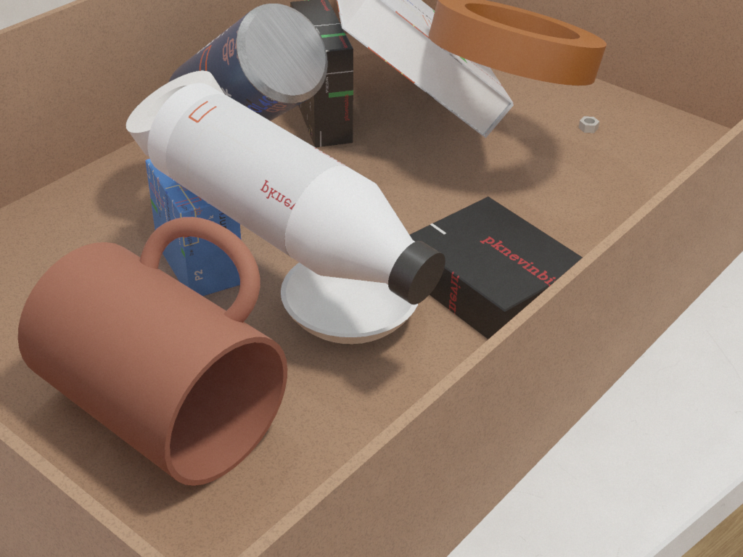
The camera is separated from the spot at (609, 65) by 86.0cm.
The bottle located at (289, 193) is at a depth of 54.9cm.
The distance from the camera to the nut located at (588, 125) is 80.3cm.
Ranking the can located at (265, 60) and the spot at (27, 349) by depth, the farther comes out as the can located at (265, 60).
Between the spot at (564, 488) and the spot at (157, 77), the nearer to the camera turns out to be the spot at (564, 488).
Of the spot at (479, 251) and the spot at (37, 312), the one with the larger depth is the spot at (479, 251).
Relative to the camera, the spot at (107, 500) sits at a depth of 53.0cm.
